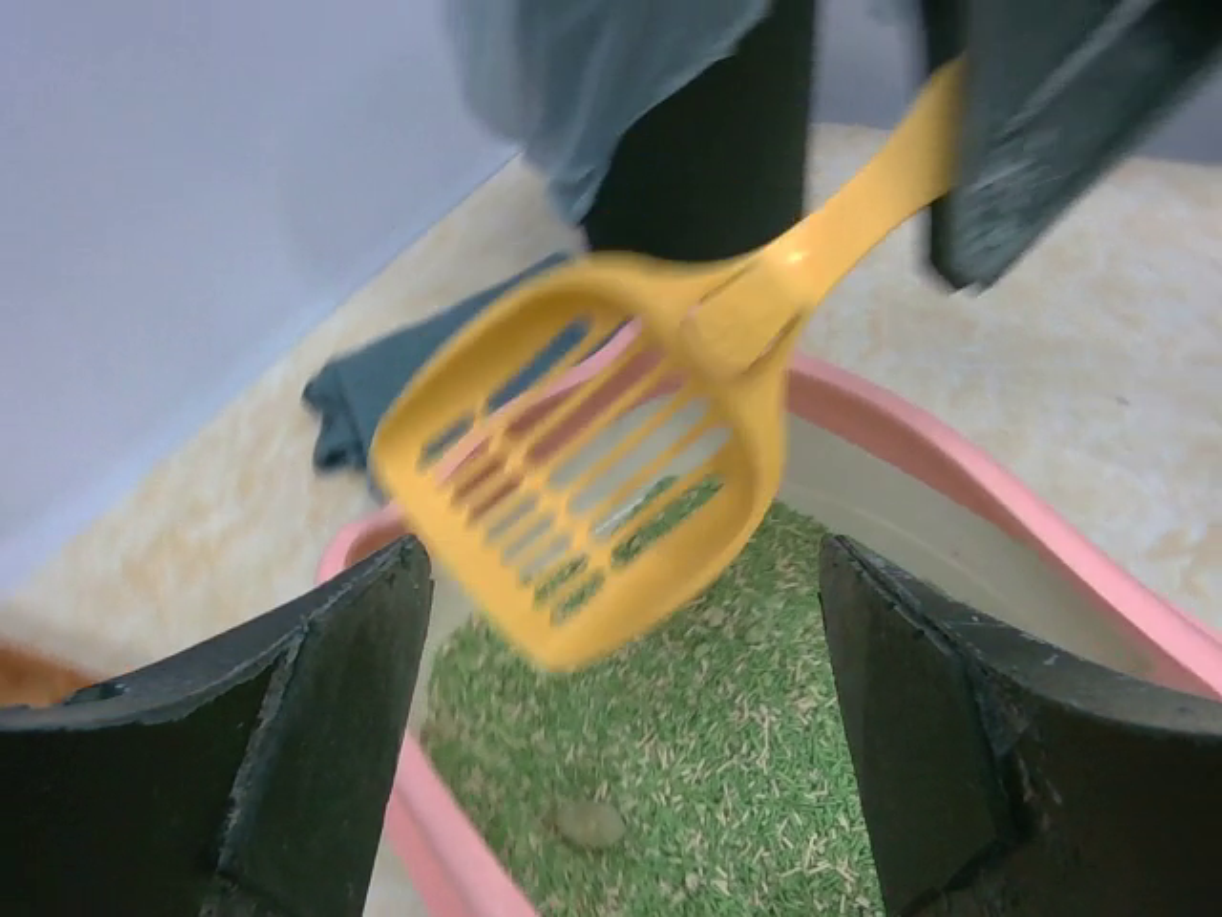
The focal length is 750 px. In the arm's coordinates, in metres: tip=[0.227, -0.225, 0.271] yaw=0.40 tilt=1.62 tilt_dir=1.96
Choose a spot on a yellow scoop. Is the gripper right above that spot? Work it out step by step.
Yellow scoop: at (520, 495)
Where the gripper would land: (753, 866)
Offset right in the image ≈ -0.049 m
Offset up in the image ≈ 0.069 m
Image right, in the arm's axes = (cos(yaw), sin(yaw)) = (cos(0.40), sin(0.40)) = (0.921, 0.389)
Image up, in the arm's axes = (-sin(yaw), cos(yaw)) = (-0.389, 0.921)
Move = offset right · image right + offset up · image up = -0.049 · (0.921, 0.389) + 0.069 · (-0.389, 0.921) = (-0.072, 0.044) m
Target = tip + move = (0.227, -0.225) + (-0.072, 0.044) = (0.155, -0.181) m
Distance to move = √((-0.072)² + 0.044²) = 0.084 m
Lined up (within 0.02 m)? 0.084 ≥ 0.02, so no
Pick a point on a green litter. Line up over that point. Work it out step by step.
Green litter: at (673, 778)
Where the gripper would land: (753, 866)
Offset right in the image ≈ -0.032 m
Offset up in the image ≈ 0.037 m
Image right, in the arm's axes = (cos(yaw), sin(yaw)) = (cos(0.40), sin(0.40)) = (0.921, 0.389)
Image up, in the arm's axes = (-sin(yaw), cos(yaw)) = (-0.389, 0.921)
Move = offset right · image right + offset up · image up = -0.032 · (0.921, 0.389) + 0.037 · (-0.389, 0.921) = (-0.044, 0.022) m
Target = tip + move = (0.227, -0.225) + (-0.044, 0.022) = (0.183, -0.203) m
Distance to move = √((-0.044)² + 0.022²) = 0.049 m
Already lined up (within 0.02 m)? 0.049 ≥ 0.02, so no
